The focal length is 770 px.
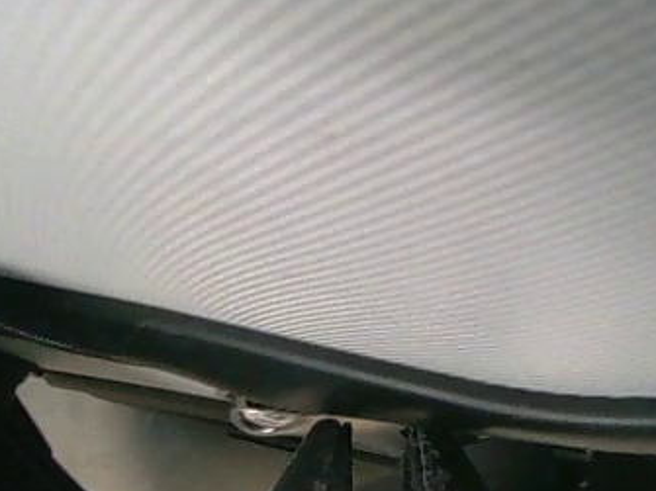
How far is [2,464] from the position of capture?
0.556ft

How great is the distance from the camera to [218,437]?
258 mm

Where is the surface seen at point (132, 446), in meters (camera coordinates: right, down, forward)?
(-0.068, 0.070, 0.277)

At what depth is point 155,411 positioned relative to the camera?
27.6cm

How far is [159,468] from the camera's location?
266 mm

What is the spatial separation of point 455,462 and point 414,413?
0.01 m

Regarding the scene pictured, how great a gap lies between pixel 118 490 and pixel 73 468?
26mm

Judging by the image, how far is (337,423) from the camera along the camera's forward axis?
0.09m

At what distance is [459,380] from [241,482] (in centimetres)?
17.8

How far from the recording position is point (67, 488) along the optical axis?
169 mm

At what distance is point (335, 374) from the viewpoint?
3.45 inches

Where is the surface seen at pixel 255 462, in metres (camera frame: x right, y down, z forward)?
(-0.022, 0.068, 0.246)

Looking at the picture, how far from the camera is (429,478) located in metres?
0.08

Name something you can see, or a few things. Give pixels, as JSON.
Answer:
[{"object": "metal slider", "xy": [257, 417]}]
